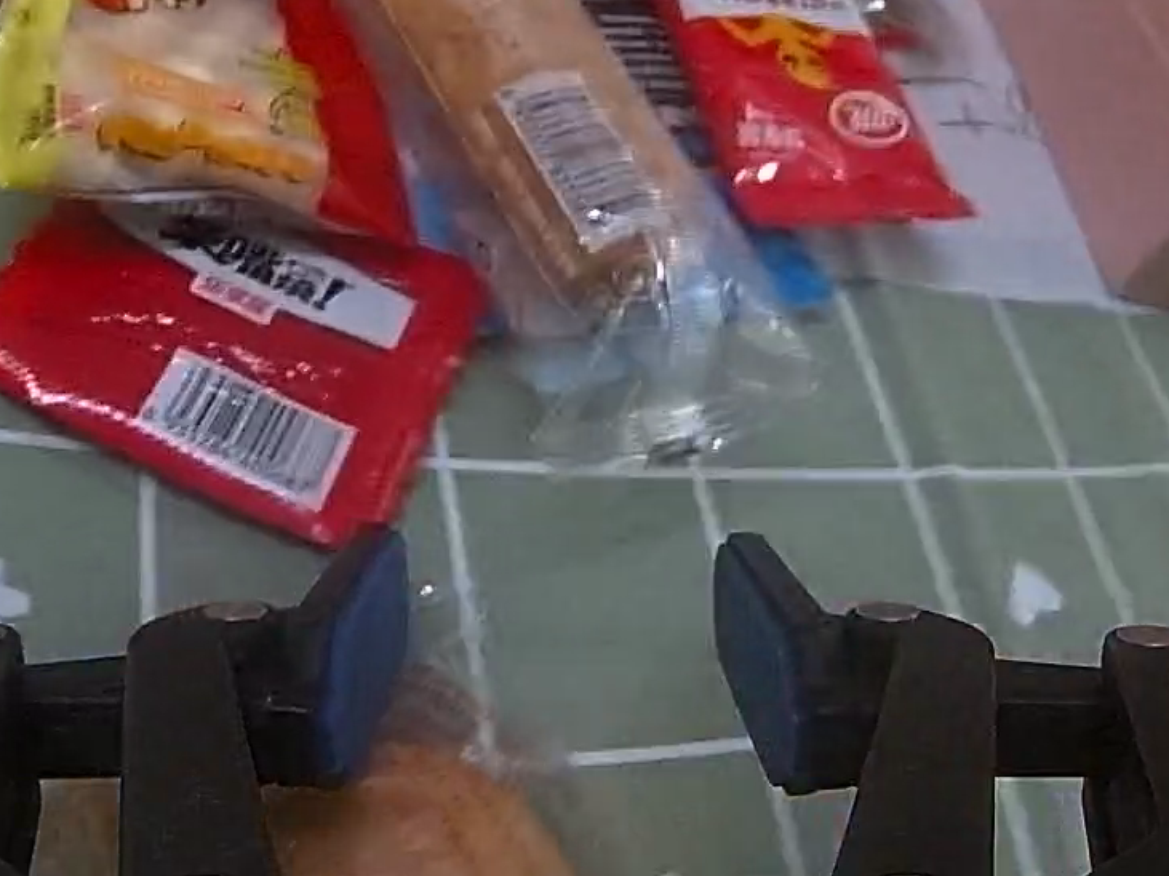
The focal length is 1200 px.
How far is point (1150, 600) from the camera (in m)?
0.23
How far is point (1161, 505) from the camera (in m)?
0.25
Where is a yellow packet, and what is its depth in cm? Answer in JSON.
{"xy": [146, 114], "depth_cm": 17.8}
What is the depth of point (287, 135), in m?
0.19
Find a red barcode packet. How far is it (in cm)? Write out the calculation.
Pixel: (218, 378)
Edges: (19, 243), (433, 423)
Size in the image = √((433 − 19)² + (423 − 243)²) = 451 px
True size ≈ 7.2 cm
Depth = focal length × true size / size in the image = 1200 × 7.2 / 451 = 19.2 cm
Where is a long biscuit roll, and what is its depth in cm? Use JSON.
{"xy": [458, 18], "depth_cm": 19.9}
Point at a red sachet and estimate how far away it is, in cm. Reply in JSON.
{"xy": [754, 18], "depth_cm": 26.1}
